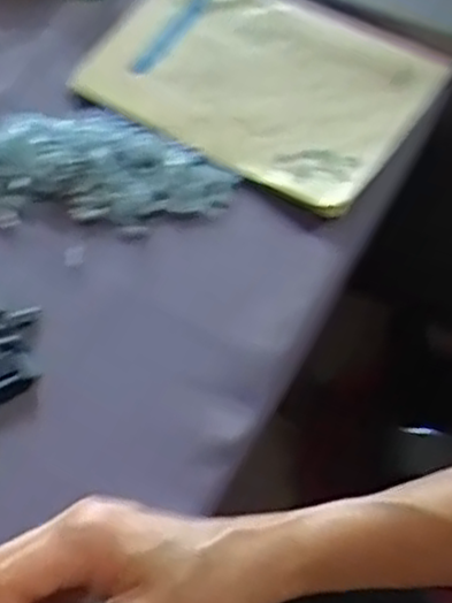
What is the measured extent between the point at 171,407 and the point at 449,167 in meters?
0.29

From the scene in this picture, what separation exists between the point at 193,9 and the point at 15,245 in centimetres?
22.5

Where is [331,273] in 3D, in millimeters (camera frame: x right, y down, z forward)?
(59, -16, 502)

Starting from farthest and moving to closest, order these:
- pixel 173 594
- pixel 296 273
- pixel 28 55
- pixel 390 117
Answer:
pixel 28 55, pixel 390 117, pixel 296 273, pixel 173 594

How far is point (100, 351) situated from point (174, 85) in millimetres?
206

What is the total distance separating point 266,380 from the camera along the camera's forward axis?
1.523 ft

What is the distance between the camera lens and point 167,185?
52.9 cm

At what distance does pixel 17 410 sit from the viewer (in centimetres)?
44.0

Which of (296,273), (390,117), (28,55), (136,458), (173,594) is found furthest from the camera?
(28,55)

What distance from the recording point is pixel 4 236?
505 mm

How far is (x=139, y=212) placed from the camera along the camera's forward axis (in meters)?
0.52

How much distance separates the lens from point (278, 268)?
505 mm

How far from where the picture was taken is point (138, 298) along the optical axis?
49.0 cm

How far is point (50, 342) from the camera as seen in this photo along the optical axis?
0.46m

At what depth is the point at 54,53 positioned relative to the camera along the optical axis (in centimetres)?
62.2

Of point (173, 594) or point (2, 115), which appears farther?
point (2, 115)

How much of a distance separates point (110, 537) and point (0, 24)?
0.43 m

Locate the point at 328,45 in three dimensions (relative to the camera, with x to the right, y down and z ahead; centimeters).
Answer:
(6.8, -17.2, 58.8)

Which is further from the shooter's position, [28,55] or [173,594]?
[28,55]

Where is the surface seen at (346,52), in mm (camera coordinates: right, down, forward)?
(80, -167, 589)

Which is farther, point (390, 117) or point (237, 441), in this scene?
point (390, 117)

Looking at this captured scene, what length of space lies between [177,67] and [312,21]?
3.94 inches

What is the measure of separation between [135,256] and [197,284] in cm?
4.1
